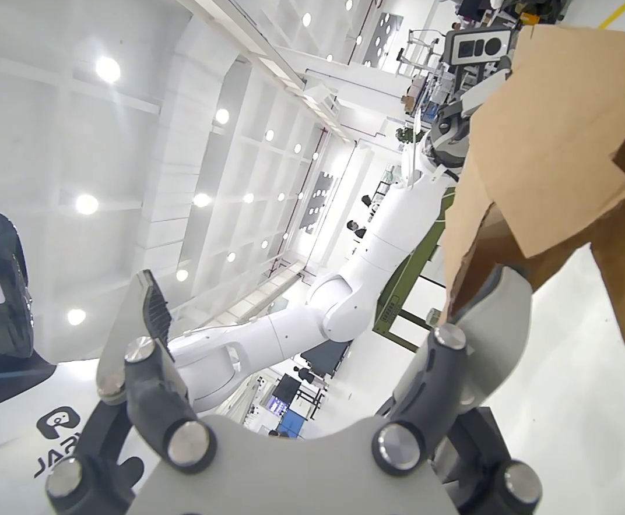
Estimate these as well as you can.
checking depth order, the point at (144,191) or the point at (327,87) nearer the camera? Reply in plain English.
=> Looks like the point at (144,191).
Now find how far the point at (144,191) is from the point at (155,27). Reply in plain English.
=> 6.9ft
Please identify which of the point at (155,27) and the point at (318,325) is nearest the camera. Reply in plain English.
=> The point at (318,325), by the look of it.
